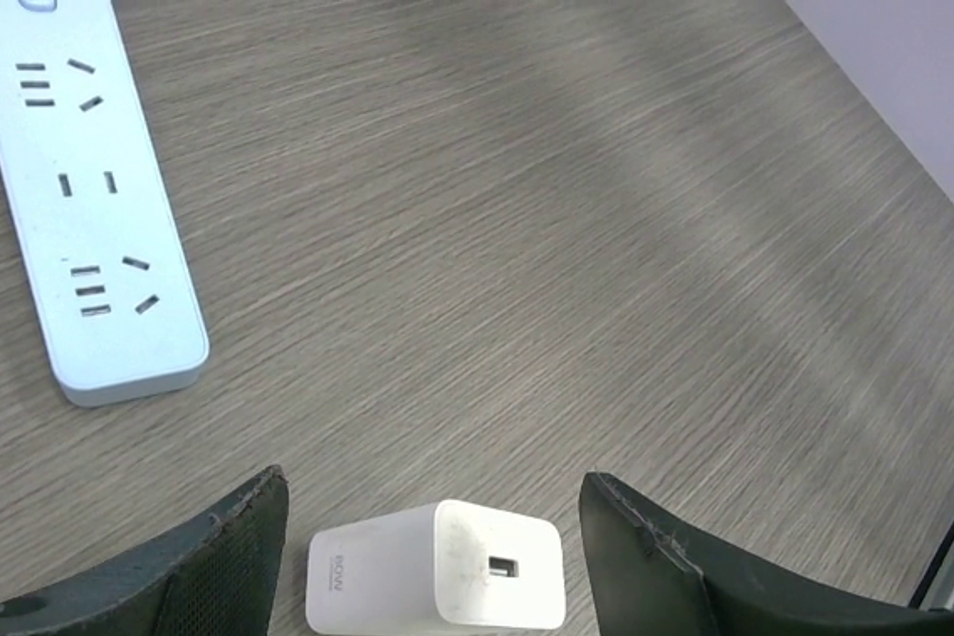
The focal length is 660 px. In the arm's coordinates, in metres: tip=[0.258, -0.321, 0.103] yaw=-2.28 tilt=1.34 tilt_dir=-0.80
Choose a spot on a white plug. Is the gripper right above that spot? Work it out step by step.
White plug: pixel (450, 566)
Going straight down, the gripper lands at: (401, 519)
Error right in the picture ≈ 0.011 m
Error up in the picture ≈ -0.013 m
Picture right, in the arm's axes = (cos(yaw), sin(yaw)) = (cos(-2.28), sin(-2.28)) = (-0.651, -0.759)
Picture up, in the arm's axes = (-sin(yaw), cos(yaw)) = (0.759, -0.651)
Move = error right · picture right + error up · picture up = 0.011 · (-0.651, -0.759) + (-0.013) · (0.759, -0.651) = (-0.017, 0.000) m
New position = tip + move = (0.258, -0.321) + (-0.017, 0.000) = (0.241, -0.321) m
Length of the move = √((-0.017)² + 0.000²) = 0.017 m
Lined up (within 0.02 m)? 0.017 < 0.02, so yes
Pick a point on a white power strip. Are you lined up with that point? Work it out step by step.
White power strip: pixel (93, 218)
Going straight down, the gripper lands at: (401, 519)
Error right in the picture ≈ -0.095 m
Error up in the picture ≈ 0.094 m
Picture right, in the arm's axes = (cos(yaw), sin(yaw)) = (cos(-2.28), sin(-2.28)) = (-0.651, -0.759)
Picture up, in the arm's axes = (-sin(yaw), cos(yaw)) = (0.759, -0.651)
Move = error right · picture right + error up · picture up = -0.095 · (-0.651, -0.759) + 0.094 · (0.759, -0.651) = (0.133, 0.011) m
New position = tip + move = (0.258, -0.321) + (0.133, 0.011) = (0.391, -0.310) m
Length of the move = √(0.133² + 0.011²) = 0.133 m
Lined up (within 0.02 m)? 0.133 ≥ 0.02, so no
